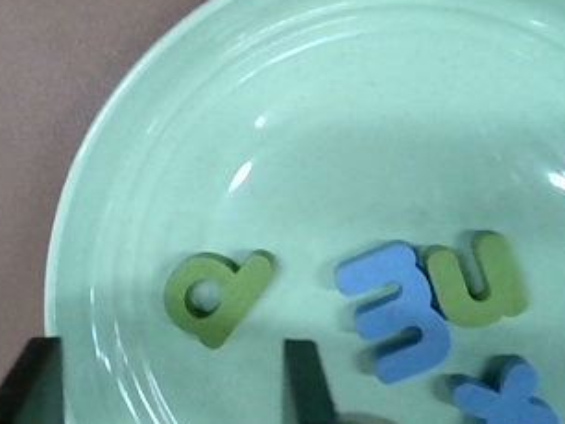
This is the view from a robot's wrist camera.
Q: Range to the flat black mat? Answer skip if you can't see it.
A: skip
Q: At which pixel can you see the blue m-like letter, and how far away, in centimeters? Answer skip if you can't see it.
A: column 390, row 314, 21 cm
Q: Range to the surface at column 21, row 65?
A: About 22 cm
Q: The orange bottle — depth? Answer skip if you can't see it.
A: skip
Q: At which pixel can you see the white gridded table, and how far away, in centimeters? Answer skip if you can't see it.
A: skip
